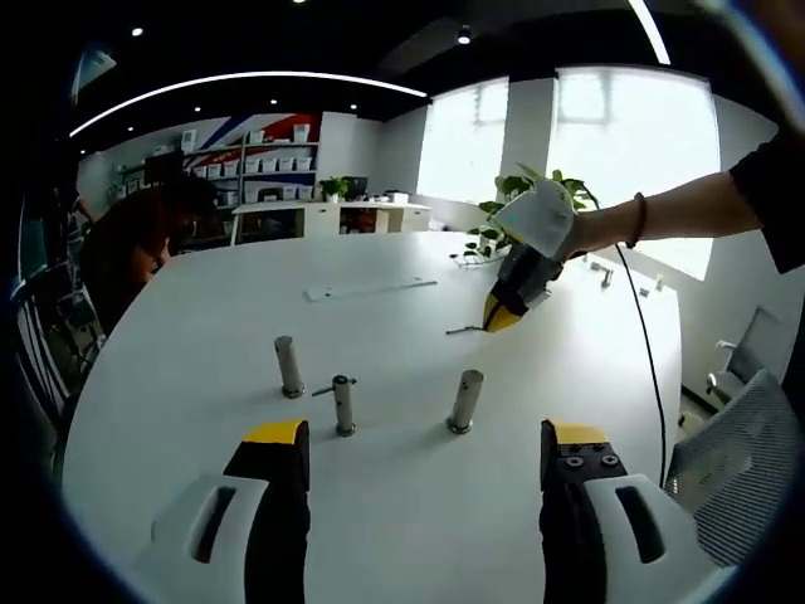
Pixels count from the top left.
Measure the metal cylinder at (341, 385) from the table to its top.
It's 0.062 meters tall.
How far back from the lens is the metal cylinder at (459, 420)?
Somewhere near 0.229 meters.
